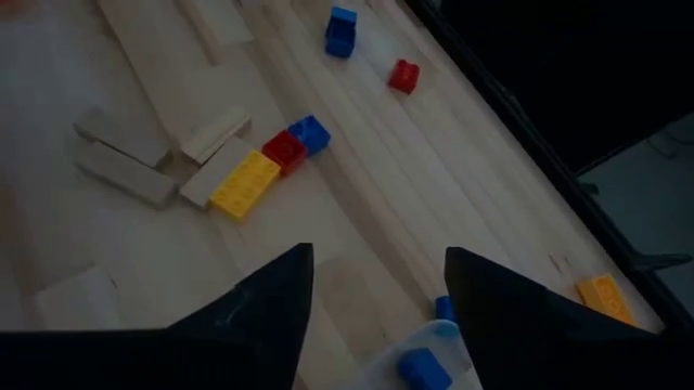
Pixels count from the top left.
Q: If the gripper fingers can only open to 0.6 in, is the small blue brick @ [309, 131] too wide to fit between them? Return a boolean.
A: True
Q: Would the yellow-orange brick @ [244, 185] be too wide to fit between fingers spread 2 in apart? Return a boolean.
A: False
